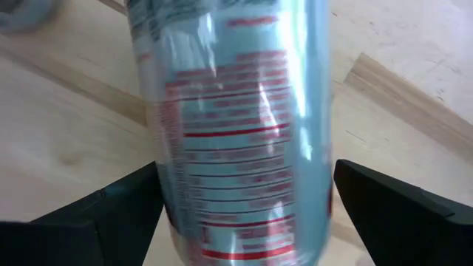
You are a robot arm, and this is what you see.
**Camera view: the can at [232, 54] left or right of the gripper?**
Left

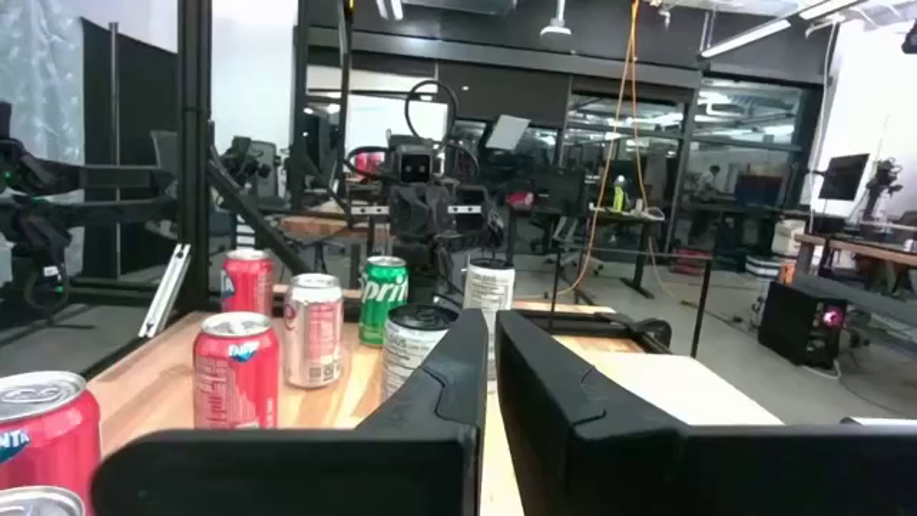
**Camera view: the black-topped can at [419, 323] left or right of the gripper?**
Left

